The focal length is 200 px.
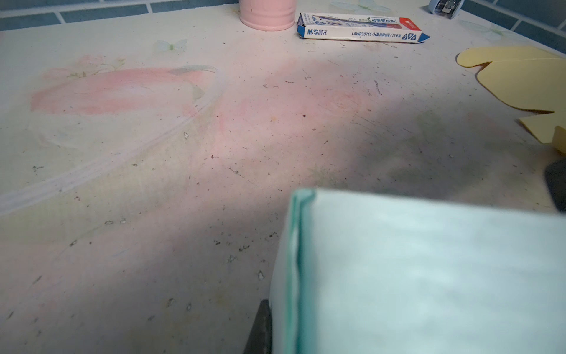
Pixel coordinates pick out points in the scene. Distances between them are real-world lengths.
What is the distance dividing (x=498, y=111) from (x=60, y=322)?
16.81 inches

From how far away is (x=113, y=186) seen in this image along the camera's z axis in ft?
0.50

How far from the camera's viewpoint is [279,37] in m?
0.30

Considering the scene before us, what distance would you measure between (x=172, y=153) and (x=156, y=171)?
0.02 metres

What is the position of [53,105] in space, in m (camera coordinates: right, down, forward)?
(-0.220, -0.082, 0.197)

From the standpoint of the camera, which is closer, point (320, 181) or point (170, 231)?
point (170, 231)

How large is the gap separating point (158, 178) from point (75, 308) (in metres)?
0.09

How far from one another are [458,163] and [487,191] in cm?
3.1

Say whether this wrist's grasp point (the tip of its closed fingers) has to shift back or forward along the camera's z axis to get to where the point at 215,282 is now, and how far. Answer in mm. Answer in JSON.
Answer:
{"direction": "forward", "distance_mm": 27}

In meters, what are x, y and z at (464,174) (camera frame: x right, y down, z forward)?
(0.170, -0.016, 0.179)

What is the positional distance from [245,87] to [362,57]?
0.18 meters

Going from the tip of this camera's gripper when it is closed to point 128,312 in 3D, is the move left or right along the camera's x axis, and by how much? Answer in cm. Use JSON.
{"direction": "left", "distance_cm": 8.1}

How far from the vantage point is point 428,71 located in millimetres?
273

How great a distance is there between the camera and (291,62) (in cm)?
26.5

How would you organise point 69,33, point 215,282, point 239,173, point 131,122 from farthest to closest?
1. point 69,33
2. point 131,122
3. point 239,173
4. point 215,282

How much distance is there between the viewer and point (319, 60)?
27.3 cm

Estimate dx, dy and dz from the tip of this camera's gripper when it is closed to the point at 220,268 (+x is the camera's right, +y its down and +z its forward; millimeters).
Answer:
(-34, -6, 31)

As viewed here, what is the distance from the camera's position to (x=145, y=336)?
10.6 cm

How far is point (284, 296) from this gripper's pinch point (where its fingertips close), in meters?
0.007

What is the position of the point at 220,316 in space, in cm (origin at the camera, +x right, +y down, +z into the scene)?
(-3.1, 6.5, 11.2)

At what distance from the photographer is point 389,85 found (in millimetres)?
248

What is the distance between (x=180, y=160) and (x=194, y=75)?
127 mm

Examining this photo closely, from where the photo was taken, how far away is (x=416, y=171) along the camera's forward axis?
178mm

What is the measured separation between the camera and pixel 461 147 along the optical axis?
197mm

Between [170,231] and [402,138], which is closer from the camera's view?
[170,231]

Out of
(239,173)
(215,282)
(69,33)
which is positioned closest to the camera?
(215,282)
